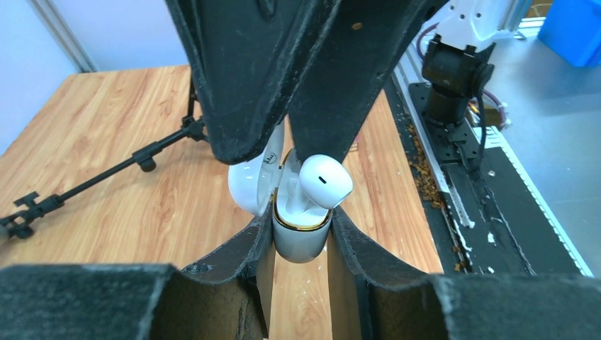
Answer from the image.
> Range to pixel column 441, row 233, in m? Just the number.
0.407
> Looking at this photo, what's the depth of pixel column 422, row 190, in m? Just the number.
0.455
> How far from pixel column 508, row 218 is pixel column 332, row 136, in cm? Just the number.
39.5
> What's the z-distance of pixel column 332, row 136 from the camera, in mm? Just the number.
104
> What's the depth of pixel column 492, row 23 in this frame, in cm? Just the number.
37.2
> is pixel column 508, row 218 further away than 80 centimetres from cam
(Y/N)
N.
